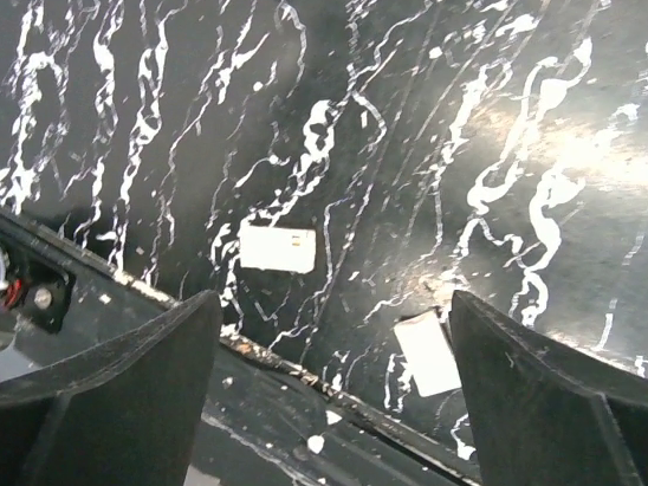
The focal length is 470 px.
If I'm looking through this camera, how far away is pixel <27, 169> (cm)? Roughly 46.2 cm.
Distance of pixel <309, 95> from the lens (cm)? It's 34.7 cm away.
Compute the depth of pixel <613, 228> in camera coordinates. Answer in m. Its depth is about 0.282 m.
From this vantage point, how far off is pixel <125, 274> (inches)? It's 17.0 in away.
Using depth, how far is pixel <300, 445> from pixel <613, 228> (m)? Close to 0.284 m.
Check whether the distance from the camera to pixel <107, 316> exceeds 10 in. Yes.
